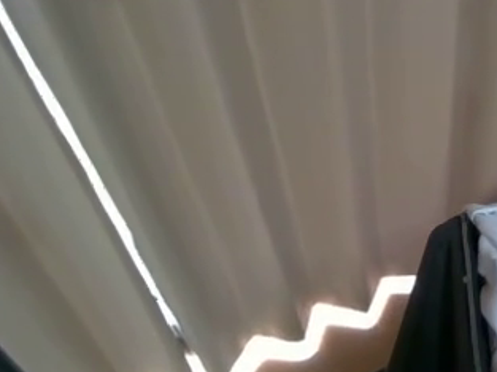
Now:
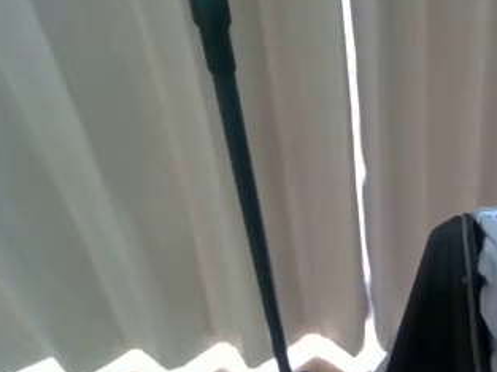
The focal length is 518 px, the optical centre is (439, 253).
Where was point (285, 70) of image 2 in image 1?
out of view
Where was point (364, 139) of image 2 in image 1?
[113, 197]
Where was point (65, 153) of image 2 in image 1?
out of view
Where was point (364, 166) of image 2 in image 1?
[126, 227]
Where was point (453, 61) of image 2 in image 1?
[187, 96]
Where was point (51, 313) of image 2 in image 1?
out of view
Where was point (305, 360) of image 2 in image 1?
out of view
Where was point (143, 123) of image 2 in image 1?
out of view
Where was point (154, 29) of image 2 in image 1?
out of view
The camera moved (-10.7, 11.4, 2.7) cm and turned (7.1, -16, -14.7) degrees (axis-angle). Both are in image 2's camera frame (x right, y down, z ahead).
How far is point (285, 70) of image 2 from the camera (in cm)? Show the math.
In image 1: out of view, so can't triangulate
Depth by eye ≈ 78.2 cm
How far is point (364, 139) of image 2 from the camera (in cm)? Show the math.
In image 1: (113, 197)
Lens distortion: small
Without the rotation = (113, 197) rotated by (-7.1, 16, 14.7) degrees = (303, 210)
Parallax in y = 210 − 139 = 71 px
Pixels from centre = 210 − 253 = -43 px
Depth = (focal length × move down − pixels from centre × move ahead) / parallax = (518 × 11.4 − (-43) × 2.7) / 71 = (5905.2 − (-116.1)) / 71 = 6021.3 / 71 = 84.8 cm
